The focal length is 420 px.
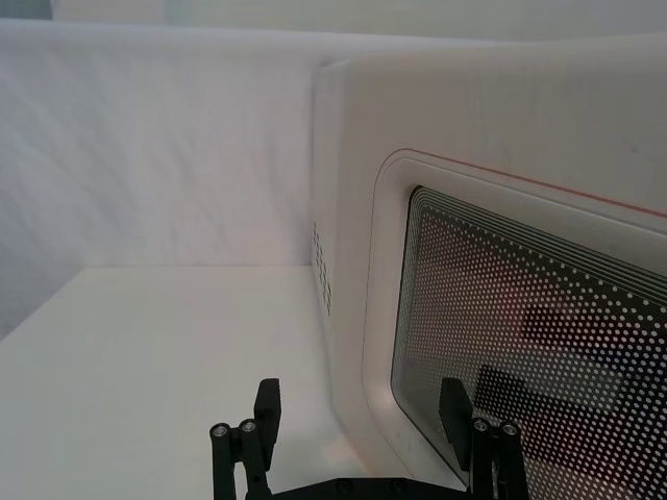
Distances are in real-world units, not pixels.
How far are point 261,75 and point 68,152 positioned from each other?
25.1cm

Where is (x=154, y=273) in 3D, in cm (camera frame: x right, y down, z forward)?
(-23.8, 3.0, 53.8)

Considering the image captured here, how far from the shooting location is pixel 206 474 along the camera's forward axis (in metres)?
0.272

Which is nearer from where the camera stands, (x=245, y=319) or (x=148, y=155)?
(x=245, y=319)

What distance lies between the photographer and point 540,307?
0.140 m

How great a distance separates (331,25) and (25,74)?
1.214 ft

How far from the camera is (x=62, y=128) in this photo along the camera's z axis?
1.580ft

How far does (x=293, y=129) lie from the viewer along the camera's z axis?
0.509m

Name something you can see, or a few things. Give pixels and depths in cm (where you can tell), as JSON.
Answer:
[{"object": "dotted dark window", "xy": [532, 355]}, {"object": "white table", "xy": [157, 365], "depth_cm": 37.1}]

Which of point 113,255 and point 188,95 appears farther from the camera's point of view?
point 113,255

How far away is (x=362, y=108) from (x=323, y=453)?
22.9cm

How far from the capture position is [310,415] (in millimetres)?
323

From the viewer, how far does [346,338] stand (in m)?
0.265

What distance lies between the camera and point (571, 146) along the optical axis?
114 mm

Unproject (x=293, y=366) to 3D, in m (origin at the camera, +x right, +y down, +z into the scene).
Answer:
(-0.040, 0.107, 0.380)

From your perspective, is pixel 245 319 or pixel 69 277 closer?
pixel 245 319

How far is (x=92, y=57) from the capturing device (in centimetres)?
45.5
